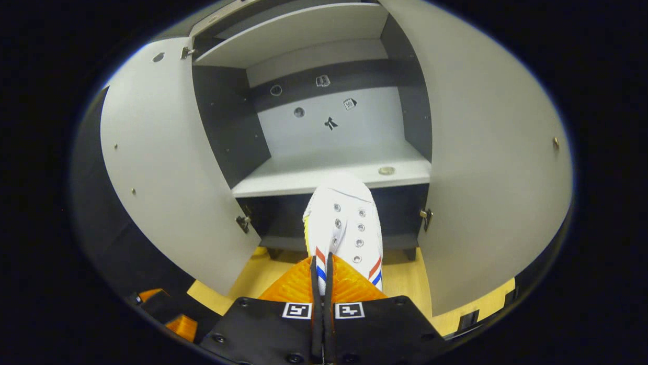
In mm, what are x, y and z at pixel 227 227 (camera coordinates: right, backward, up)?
(-237, -348, -123)

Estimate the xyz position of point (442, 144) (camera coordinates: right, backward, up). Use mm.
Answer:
(185, -206, 68)

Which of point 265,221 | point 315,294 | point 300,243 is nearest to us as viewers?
point 315,294

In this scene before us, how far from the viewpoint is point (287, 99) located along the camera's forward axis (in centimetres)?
48.5

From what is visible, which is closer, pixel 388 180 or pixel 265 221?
pixel 388 180

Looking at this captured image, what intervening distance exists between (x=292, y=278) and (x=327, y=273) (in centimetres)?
2.6

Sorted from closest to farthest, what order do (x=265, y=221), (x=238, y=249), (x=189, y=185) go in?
(x=189, y=185) < (x=238, y=249) < (x=265, y=221)

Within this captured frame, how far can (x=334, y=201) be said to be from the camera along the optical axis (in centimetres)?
15.9

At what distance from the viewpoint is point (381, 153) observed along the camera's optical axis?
0.425 metres

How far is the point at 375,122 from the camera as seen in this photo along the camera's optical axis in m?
0.488

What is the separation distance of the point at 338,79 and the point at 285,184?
400mm

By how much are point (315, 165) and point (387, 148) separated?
0.217 m

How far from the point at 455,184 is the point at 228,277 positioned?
52.5 centimetres

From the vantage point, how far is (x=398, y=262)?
1.370 ft

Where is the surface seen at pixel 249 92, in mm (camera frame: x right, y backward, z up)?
(-263, -467, 362)

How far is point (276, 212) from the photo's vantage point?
0.568 m

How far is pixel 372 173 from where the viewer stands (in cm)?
32.4

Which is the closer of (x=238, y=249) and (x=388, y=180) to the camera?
(x=388, y=180)

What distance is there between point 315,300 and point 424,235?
0.334 metres

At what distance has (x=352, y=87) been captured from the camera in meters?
0.437

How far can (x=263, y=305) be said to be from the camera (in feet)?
0.192

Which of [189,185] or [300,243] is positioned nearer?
[189,185]

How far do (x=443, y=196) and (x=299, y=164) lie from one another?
37.6 cm
